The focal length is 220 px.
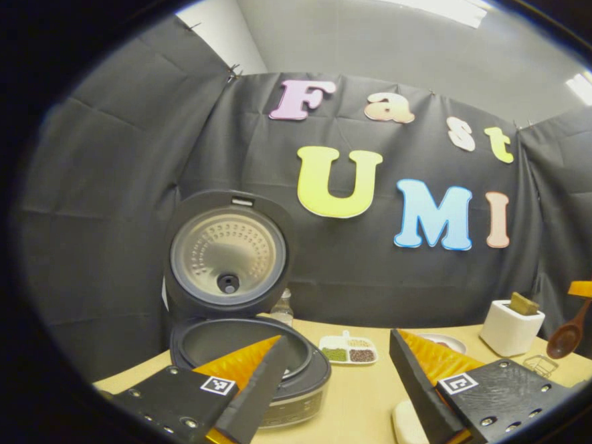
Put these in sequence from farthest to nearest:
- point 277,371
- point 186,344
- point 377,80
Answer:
point 377,80 → point 186,344 → point 277,371

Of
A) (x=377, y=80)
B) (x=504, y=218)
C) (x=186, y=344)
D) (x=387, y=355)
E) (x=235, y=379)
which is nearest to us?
(x=235, y=379)

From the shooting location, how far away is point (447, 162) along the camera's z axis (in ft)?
2.61

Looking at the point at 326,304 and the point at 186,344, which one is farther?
the point at 326,304

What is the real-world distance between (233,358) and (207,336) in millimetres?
308

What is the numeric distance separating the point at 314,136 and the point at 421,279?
0.88 meters

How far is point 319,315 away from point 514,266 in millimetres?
1094

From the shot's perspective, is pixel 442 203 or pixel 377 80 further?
pixel 377 80

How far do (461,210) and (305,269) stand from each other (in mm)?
760

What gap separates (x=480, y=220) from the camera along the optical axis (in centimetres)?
73.3

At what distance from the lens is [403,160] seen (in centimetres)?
83.7

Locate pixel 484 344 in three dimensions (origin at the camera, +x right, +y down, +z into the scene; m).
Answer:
(0.636, 0.502, 0.401)

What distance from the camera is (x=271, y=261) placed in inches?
17.19

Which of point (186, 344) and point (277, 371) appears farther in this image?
point (186, 344)

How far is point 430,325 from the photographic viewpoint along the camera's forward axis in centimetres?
71.1

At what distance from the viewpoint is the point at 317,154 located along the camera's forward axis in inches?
35.48

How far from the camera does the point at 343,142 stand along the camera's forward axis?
90.4 centimetres

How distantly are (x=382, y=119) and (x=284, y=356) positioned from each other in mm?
1123

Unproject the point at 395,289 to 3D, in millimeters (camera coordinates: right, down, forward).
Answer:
(398, 318, 762)

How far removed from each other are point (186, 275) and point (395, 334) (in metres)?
0.36

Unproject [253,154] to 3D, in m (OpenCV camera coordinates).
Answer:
(-0.208, -0.348, 0.931)

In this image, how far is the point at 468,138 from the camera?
79.0 cm

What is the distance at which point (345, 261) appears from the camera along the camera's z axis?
80.7cm
